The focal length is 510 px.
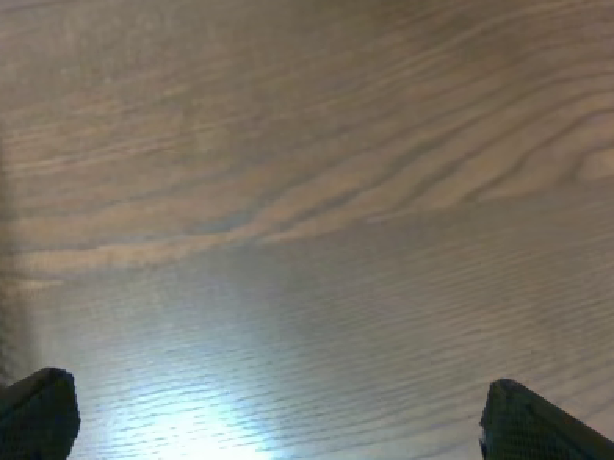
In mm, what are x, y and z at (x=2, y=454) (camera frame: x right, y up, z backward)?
(-44, -33, -70)

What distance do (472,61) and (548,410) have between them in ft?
1.037

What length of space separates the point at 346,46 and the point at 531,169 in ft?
0.497

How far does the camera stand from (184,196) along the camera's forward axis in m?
0.350

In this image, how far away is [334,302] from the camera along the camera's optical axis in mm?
352

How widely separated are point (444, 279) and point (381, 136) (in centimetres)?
10.6

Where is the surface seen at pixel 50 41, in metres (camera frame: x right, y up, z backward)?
(-0.182, 0.134, -0.347)

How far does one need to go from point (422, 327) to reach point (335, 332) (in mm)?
59

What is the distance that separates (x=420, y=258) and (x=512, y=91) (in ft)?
0.427

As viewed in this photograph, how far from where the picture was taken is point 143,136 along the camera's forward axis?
0.349 m

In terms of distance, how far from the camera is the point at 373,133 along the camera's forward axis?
0.352 meters

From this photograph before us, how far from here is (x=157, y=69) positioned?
1.144ft

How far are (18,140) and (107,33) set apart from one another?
0.099 metres

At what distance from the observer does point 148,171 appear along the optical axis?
349 millimetres

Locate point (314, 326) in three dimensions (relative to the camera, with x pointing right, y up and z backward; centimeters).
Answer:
(0.4, -6.6, -35.2)

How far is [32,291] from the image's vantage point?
1.141 feet

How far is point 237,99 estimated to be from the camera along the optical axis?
350 millimetres

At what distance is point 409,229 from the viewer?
1.156 feet
